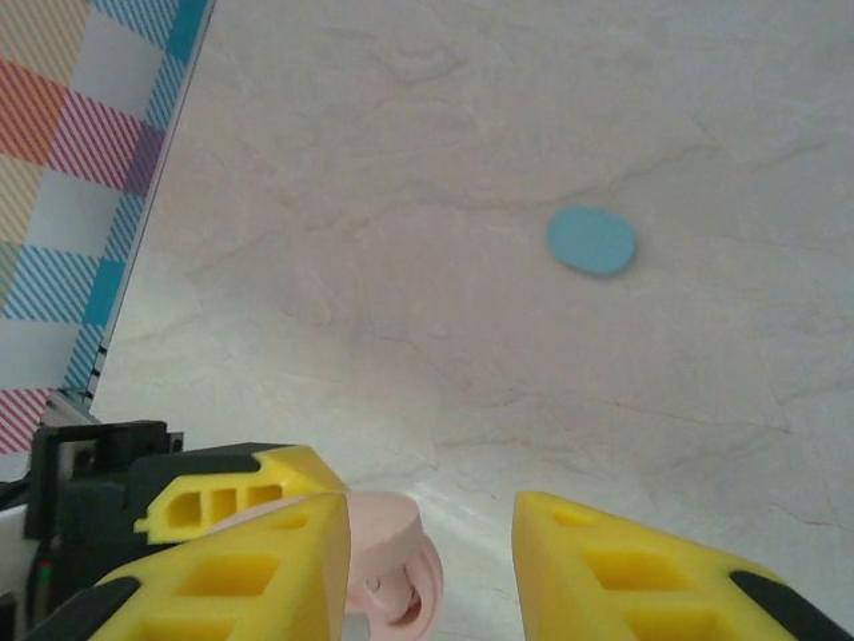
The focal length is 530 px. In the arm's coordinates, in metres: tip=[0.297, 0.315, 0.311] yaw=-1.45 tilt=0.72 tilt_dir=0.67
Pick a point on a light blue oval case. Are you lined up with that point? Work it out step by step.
Light blue oval case: at (590, 241)
Going straight down, the gripper lands at: (606, 425)
Error right in the image ≈ 0.000 m
Error up in the image ≈ 0.123 m
Image right, in the arm's axes = (cos(yaw), sin(yaw)) = (cos(-1.45), sin(-1.45)) = (0.121, -0.993)
Image up, in the arm's axes = (-sin(yaw), cos(yaw)) = (0.993, 0.121)
Move = error right * image right + error up * image up = 0.000 * (0.121, -0.993) + 0.123 * (0.993, 0.121) = (0.122, 0.015) m
Target = tip + move = (0.297, 0.315) + (0.122, 0.015) = (0.419, 0.330) m
Distance to move = sqrt(0.122^2 + 0.015^2) = 0.123 m
Lined up (within 0.02 m)? 0.123 >= 0.02, so no
